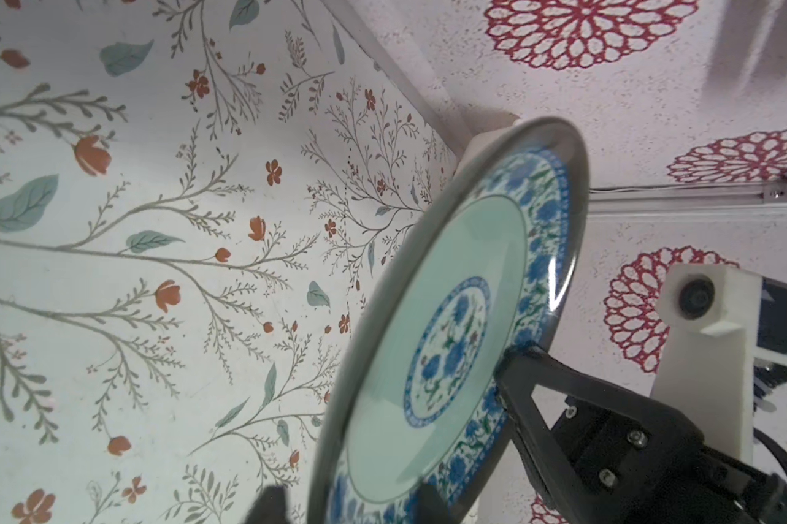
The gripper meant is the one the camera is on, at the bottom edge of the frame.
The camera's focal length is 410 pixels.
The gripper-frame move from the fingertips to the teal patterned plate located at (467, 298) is 41 millimetres right, 19 millimetres up and 57 millimetres forward.
